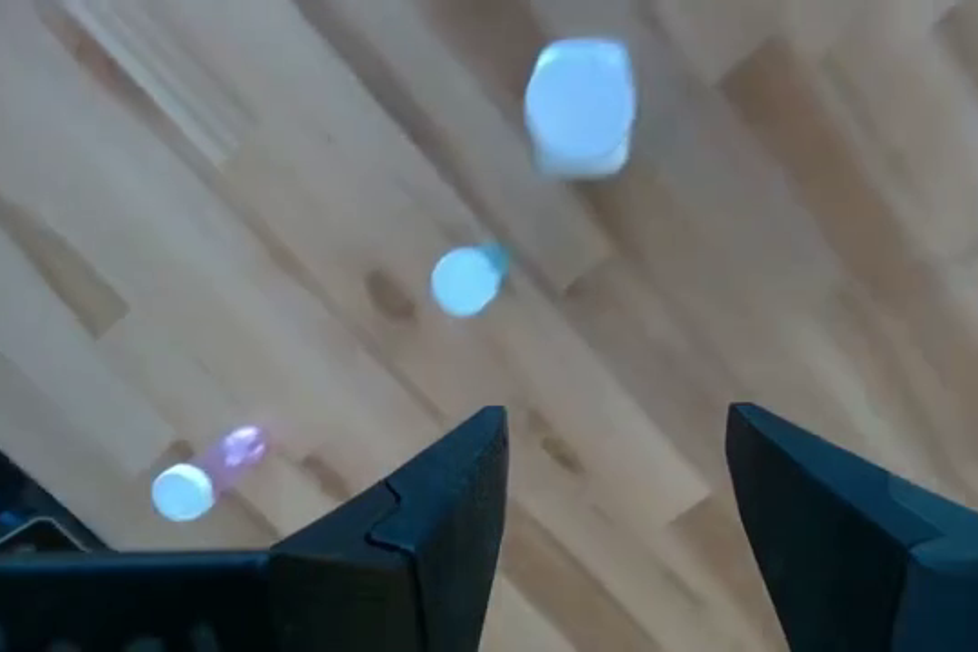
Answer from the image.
For the fingertips to be even with the white cap at (183, 488), the arm must advance 0.14 m.
Before approaching the white cap at (183, 488), the arm must first move 0.20 m left and 0.11 m down.
